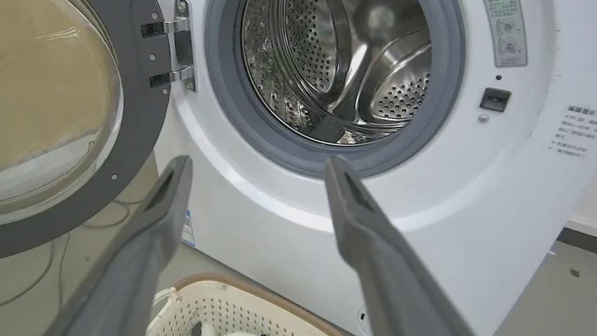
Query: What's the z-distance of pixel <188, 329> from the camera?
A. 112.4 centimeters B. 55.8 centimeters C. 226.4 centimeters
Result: B. 55.8 centimeters
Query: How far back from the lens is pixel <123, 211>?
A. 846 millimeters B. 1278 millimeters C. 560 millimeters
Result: A. 846 millimeters
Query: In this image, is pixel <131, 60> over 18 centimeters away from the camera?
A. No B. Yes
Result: B. Yes
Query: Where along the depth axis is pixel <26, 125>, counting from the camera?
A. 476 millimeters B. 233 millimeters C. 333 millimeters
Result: C. 333 millimeters
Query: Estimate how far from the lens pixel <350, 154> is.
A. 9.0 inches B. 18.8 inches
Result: B. 18.8 inches
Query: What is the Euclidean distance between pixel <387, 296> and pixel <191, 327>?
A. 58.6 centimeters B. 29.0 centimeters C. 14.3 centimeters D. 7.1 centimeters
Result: A. 58.6 centimeters
